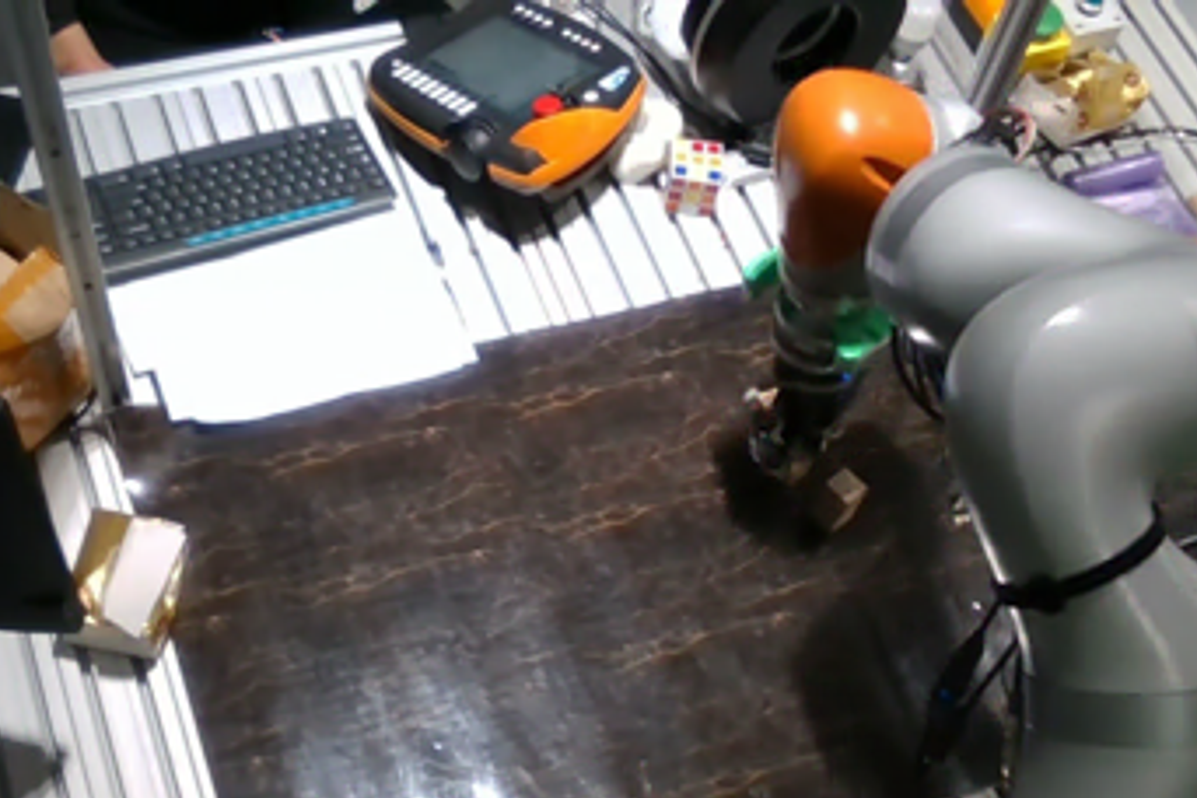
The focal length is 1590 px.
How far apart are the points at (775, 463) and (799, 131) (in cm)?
39.4
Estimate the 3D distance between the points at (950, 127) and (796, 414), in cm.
32.5
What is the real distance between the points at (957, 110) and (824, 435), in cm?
39.7
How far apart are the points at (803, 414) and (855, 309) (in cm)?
16.5
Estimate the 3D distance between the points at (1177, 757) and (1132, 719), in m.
0.035
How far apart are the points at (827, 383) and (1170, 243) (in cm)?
47.6
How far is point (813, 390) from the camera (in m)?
1.441
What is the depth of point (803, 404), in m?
1.478
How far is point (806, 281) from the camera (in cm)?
132.3
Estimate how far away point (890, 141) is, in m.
1.192
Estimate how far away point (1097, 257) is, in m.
0.995
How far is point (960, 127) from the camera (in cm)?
123.4
